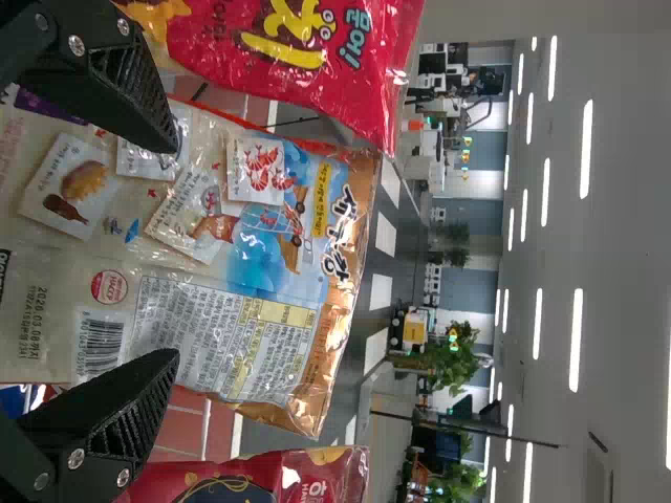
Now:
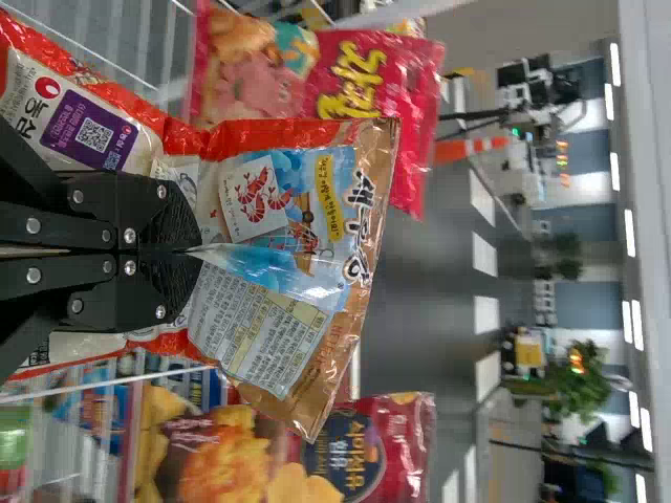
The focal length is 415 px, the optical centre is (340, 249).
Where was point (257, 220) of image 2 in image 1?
moved
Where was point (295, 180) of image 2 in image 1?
moved
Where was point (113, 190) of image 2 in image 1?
moved
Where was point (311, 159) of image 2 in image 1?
moved
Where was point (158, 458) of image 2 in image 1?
out of view
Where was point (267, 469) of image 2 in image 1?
out of view
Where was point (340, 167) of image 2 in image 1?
moved
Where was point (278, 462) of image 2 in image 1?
out of view
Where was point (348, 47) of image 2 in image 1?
out of view
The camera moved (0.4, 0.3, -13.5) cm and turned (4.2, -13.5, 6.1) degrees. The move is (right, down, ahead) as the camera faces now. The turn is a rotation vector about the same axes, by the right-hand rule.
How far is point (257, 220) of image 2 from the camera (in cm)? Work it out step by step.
Match in image 1: it moved, so can't triangulate
Depth ~ 18.3 cm
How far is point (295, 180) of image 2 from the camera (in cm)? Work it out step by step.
Match in image 1: it moved, so can't triangulate
Depth ~ 18.2 cm
